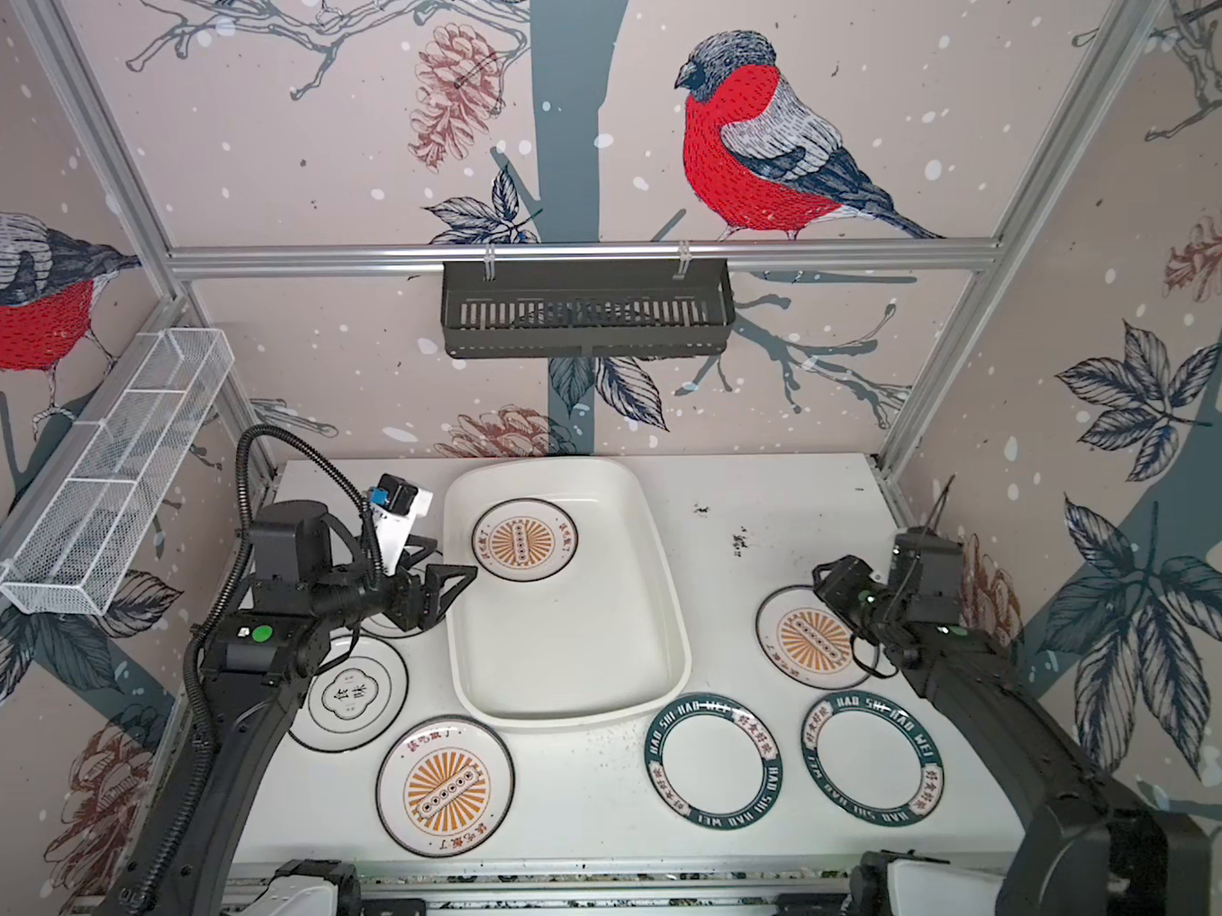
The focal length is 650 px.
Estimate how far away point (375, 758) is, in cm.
88.3
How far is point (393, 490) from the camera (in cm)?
61.8
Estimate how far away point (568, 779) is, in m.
0.867
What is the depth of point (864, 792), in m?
0.842
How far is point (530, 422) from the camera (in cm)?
121.5
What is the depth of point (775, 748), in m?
0.873
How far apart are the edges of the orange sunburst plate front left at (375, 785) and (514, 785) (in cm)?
18.2
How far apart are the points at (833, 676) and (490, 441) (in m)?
0.710
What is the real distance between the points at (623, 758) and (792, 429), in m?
0.702
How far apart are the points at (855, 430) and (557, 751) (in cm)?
81.4
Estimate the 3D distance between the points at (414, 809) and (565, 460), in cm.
60.1
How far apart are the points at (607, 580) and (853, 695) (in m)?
0.387
